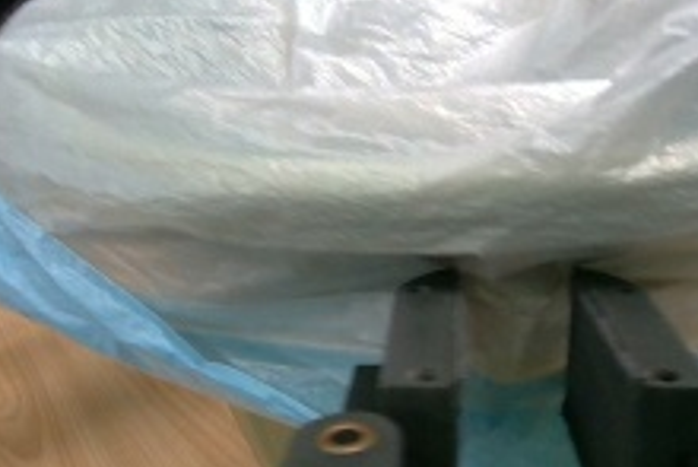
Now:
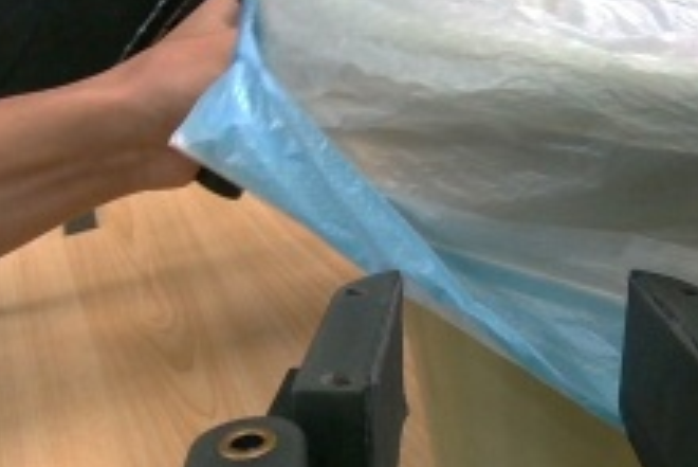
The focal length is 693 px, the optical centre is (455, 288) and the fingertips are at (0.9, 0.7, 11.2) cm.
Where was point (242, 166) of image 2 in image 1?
out of view
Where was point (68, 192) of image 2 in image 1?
out of view
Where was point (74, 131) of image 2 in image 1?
out of view
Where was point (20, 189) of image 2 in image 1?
out of view
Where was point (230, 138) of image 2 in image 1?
out of view
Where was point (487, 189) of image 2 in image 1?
[201, 279]
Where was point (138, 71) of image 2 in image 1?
out of view
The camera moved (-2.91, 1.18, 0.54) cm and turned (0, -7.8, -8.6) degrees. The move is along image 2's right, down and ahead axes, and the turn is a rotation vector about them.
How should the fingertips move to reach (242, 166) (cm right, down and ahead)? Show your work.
Same point in image 1: out of view, so can't triangulate
Estimated depth ≈ 14.0 cm
Right of the camera = (x - centre x) · depth / focal length = (242 - 455) · 14.0 / 693 = -4.3 cm
Down from the camera = (y - centre y) · depth / focal length = (166 - 288) · 14.0 / 693 = -2.5 cm
Offset = (right, down, depth) - fingertips = (-4.3, -2.5, 14.0) - (0.9, 0.7, 11.2) = (-5.2, -3.2, 2.8) cm
Between the fingers? no
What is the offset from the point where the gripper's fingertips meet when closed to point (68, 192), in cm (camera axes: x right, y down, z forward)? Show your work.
Same point in image 1: out of view, so can't triangulate
Estimated depth ≈ 28.4 cm
Right of the camera ≈ -16.0 cm
Down from the camera ≈ -4.0 cm
Offset = (right, down, depth) - fingertips = (-16.0, -4.0, 28.4) - (0.9, 0.7, 11.2) = (-16.9, -4.7, 17.2) cm
Between the fingers? no
